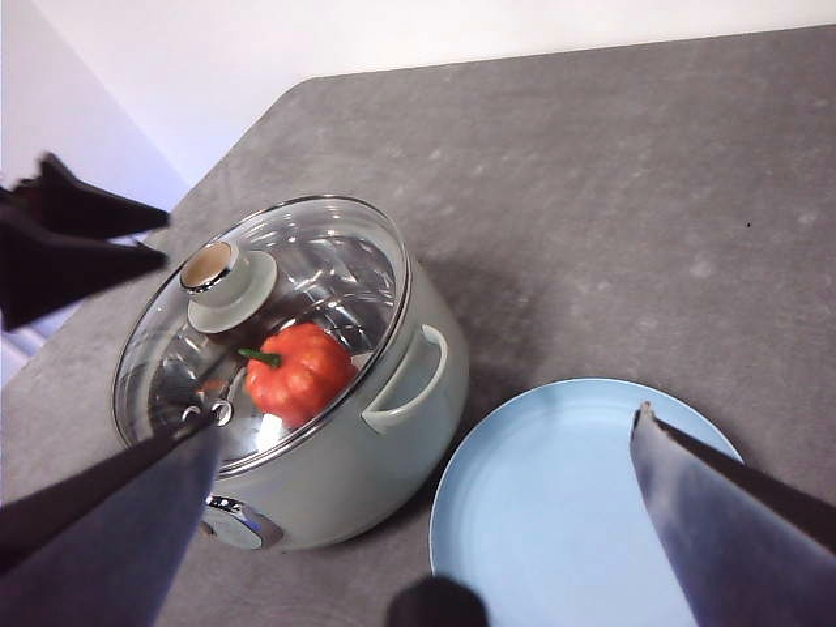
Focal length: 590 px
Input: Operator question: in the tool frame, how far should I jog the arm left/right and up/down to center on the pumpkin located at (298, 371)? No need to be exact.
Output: Move the gripper 0.09 meters left and 0.12 meters down.
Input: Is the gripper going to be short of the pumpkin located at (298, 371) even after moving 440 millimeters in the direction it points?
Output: No
